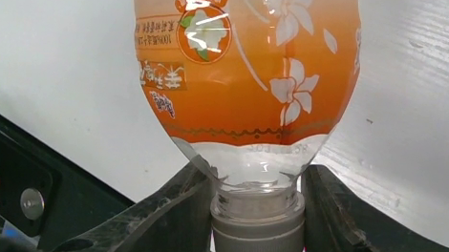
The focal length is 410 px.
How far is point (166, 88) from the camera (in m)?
0.100
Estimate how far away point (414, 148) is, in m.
0.265
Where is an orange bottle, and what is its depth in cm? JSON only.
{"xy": [246, 3], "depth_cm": 9.1}
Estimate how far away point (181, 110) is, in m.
0.101
